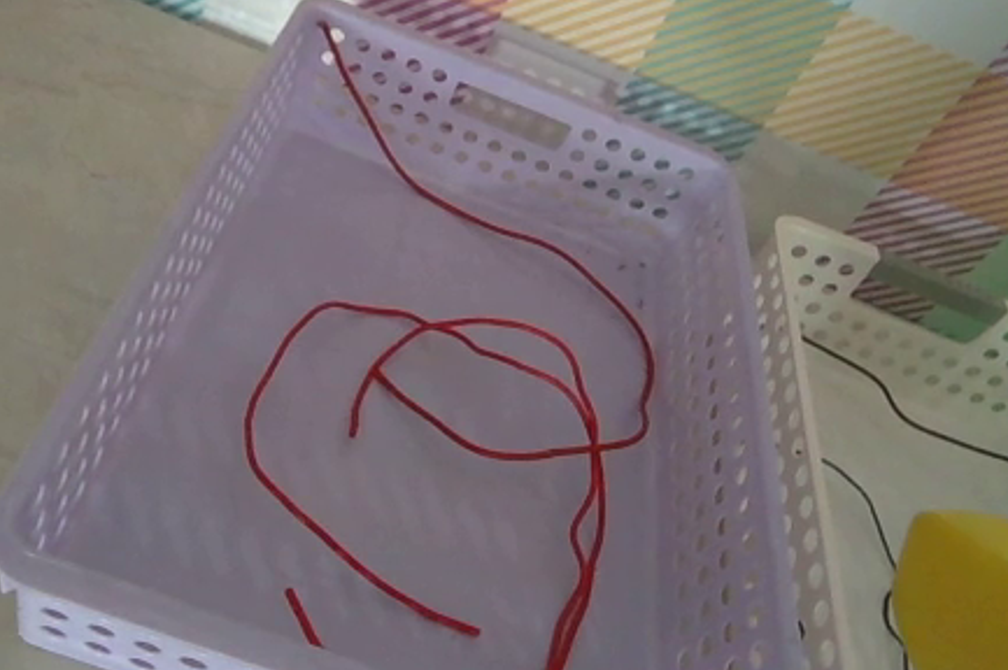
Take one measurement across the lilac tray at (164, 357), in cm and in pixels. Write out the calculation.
Real size ≈ 25.1 cm
Edges: (123, 303), (782, 522)
Apparent size = √((782 − 123)² + (522 − 303)²) = 694 px
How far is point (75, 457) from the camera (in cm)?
30.0
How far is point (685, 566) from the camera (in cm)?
37.8
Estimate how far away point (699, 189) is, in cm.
51.1
